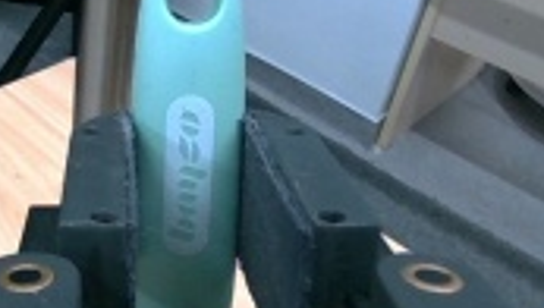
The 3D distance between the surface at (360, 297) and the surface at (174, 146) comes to 36 millimeters.
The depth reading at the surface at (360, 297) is 79 millimeters.
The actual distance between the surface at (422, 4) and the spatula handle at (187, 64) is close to 1531 millimeters.
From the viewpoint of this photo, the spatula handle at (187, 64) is 96 millimeters away.
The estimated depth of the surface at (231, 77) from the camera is 101 millimeters.
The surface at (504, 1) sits 1483 millimeters from the camera.
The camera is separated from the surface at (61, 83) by 730 millimeters.
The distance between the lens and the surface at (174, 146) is 101 millimeters.
